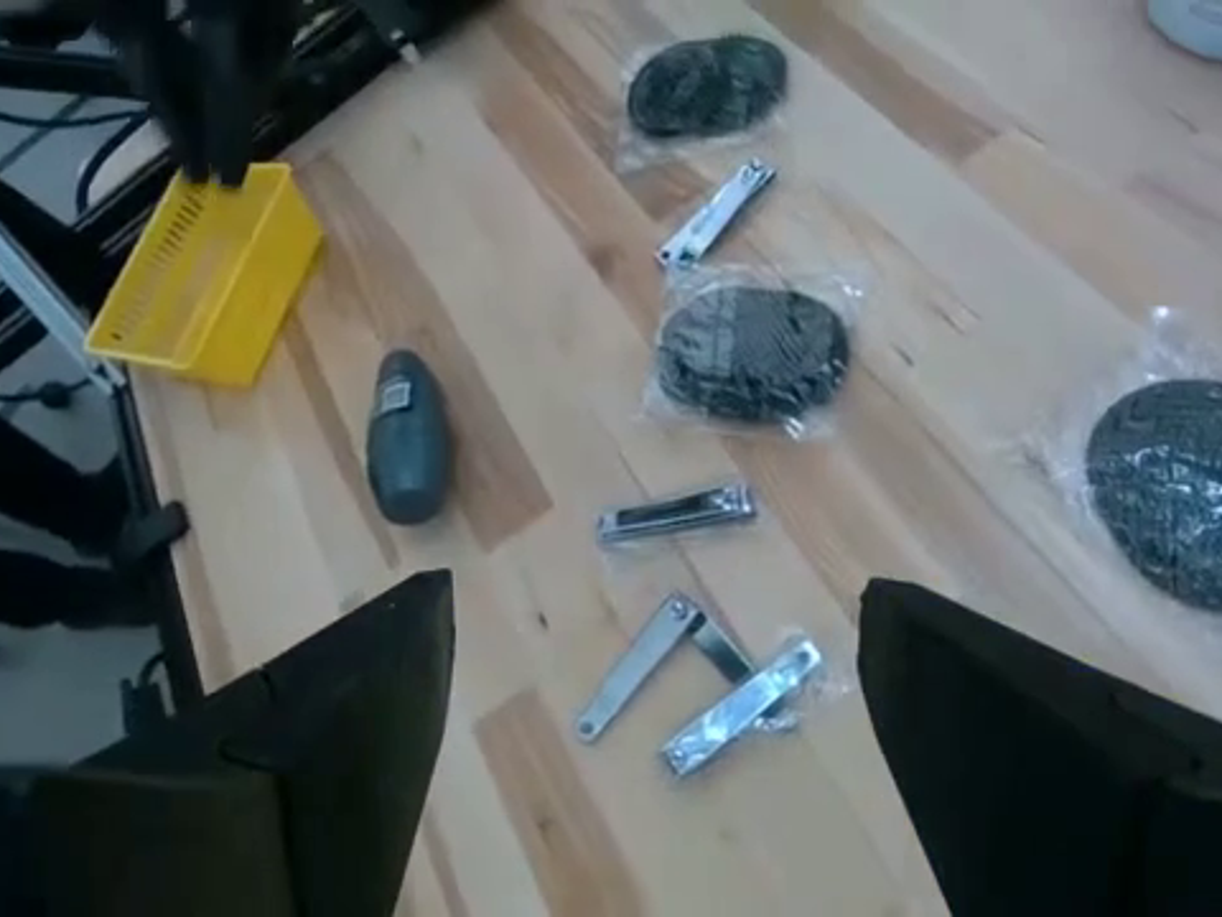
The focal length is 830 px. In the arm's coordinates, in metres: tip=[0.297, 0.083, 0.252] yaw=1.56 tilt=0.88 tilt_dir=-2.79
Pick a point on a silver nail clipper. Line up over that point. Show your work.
Silver nail clipper: pixel (693, 240)
Where the gripper would land: (859, 772)
Gap right in the picture ≈ -0.049 m
Gap up in the picture ≈ 0.272 m
Picture right, in the arm's axes = (cos(yaw), sin(yaw)) = (cos(1.56), sin(1.56)) = (0.011, 1.000)
Picture up, in the arm's axes = (-sin(yaw), cos(yaw)) = (-1.000, 0.011)
Move = gap right * picture right + gap up * picture up = -0.049 * (0.011, 1.000) + 0.272 * (-1.000, 0.011) = (-0.273, -0.046) m
New position = tip + move = (0.297, 0.083) + (-0.273, -0.046) = (0.024, 0.037) m
Distance to move = sqrt((-0.273)^2 + (-0.046)^2) = 0.277 m
Lined up before moving (within 0.02 m)? 0.277 >= 0.02, so no
